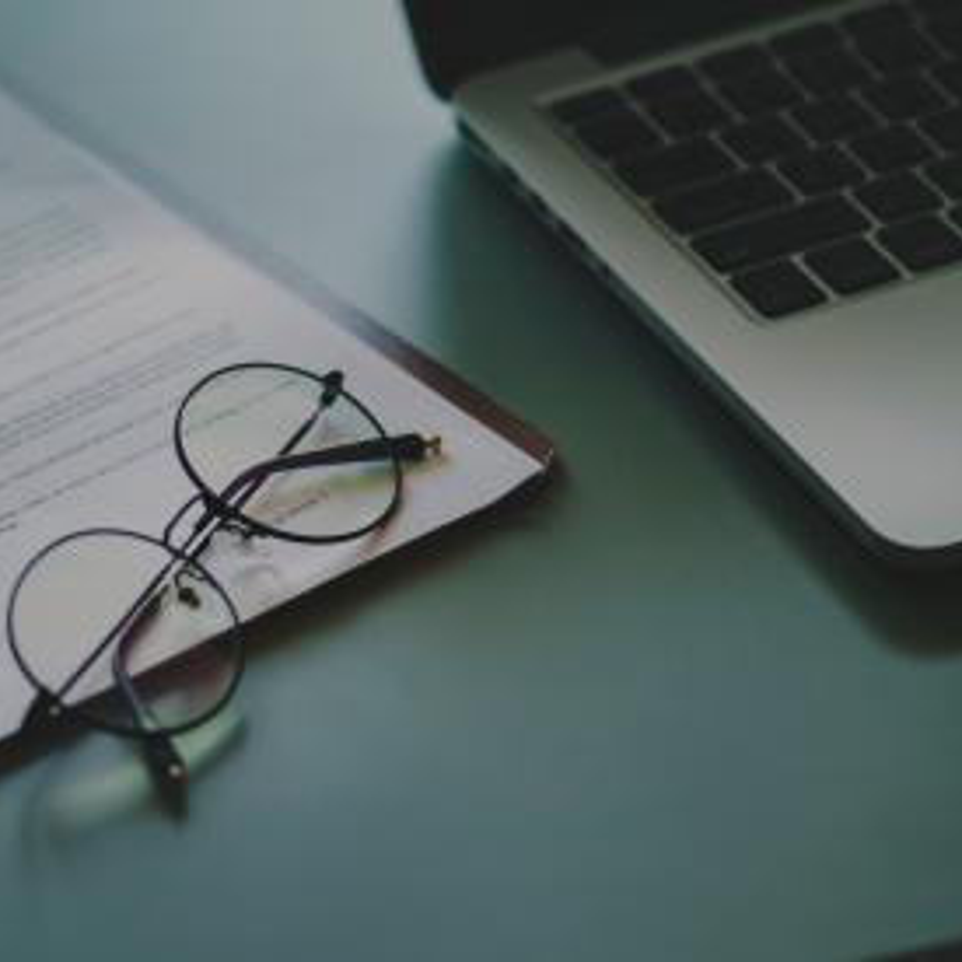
Operator: What's the z-distance of the keyboard key at (781,232) from the camera (centimetres)? Answer in a sentence.
Robot: It's 72.3 centimetres away.
Operator: What's the z-distance of the eyeglasses from the camera (centimetres)? Tell me briefly.
Robot: Close to 66.4 centimetres.
Operator: Determine the length of the keyboard key at (781,232). (in centimetres) Tell me briefly.
Robot: Maybe 3.8 centimetres.
